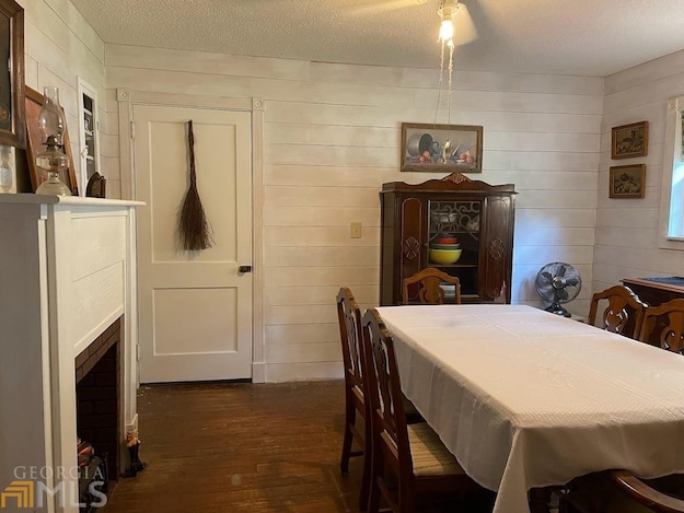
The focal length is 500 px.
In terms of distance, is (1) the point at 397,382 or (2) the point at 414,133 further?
(2) the point at 414,133

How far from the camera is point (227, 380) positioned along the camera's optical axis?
150 inches

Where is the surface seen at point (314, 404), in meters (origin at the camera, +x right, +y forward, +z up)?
(-0.19, 3.43, -1.01)

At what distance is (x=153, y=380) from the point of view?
3711 millimetres

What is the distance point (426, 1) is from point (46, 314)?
2.31m

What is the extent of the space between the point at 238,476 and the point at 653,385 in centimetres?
189

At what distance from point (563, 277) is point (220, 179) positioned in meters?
2.70

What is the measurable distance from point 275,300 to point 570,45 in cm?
271

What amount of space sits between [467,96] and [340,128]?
1050 millimetres

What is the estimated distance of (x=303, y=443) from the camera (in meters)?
2.84

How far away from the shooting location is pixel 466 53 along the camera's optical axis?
350 centimetres

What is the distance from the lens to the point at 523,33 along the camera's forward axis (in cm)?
311

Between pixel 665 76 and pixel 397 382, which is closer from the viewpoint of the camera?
pixel 397 382

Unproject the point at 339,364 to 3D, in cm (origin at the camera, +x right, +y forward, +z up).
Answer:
(-2, 396, -85)

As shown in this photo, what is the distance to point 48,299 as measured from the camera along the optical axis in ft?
4.73

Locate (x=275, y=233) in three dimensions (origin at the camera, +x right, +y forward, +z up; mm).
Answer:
(-501, 3766, 172)

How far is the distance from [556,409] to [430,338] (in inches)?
30.9

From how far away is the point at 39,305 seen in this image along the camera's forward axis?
1.41 m

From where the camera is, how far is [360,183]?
152 inches

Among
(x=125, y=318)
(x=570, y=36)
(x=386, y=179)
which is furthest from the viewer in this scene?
(x=386, y=179)

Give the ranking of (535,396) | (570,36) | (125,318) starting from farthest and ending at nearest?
(570,36) → (125,318) → (535,396)

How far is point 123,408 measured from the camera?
97.1 inches

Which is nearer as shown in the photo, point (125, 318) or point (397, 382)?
point (397, 382)
